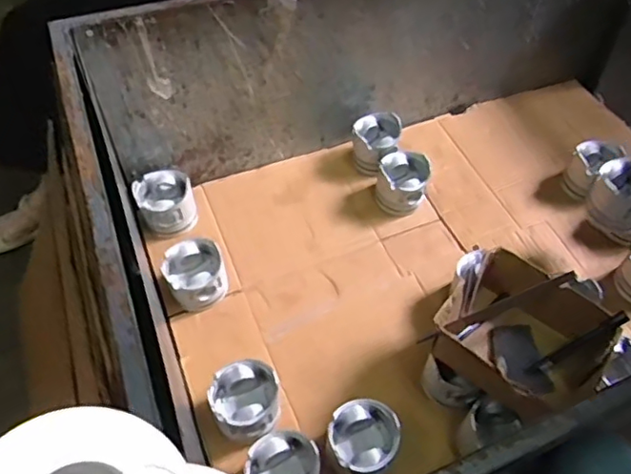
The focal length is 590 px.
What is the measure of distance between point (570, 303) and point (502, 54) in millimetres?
580

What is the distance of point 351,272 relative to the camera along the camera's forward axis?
100.3 cm

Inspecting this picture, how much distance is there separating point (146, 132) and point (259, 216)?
0.776 feet

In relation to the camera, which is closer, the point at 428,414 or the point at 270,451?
the point at 270,451

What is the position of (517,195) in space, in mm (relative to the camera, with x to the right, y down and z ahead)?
(378, -77, 1085)

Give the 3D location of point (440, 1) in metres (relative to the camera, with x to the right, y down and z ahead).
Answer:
(0.215, -0.404, 0.989)

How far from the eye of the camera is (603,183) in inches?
33.75

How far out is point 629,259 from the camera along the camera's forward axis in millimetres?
937

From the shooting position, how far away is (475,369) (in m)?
0.75

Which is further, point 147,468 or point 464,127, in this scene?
point 464,127

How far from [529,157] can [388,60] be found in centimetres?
35.9

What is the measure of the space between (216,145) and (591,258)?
2.257 ft

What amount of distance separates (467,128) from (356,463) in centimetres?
72.4

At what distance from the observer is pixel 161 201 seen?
101.9 cm

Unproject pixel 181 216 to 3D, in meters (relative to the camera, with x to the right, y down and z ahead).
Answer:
(-0.226, -0.035, 1.022)

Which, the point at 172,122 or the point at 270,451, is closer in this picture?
the point at 270,451

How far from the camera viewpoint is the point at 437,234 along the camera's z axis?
105.1 centimetres

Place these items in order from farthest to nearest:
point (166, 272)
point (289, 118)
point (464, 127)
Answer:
point (464, 127) > point (289, 118) > point (166, 272)

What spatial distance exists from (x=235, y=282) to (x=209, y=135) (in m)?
0.26

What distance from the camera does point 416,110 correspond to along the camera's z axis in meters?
1.18

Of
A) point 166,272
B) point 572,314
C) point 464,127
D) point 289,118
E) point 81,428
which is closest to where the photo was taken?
point 81,428

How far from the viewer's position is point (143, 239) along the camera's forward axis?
3.411 ft

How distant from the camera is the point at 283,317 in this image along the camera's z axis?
3.120 feet
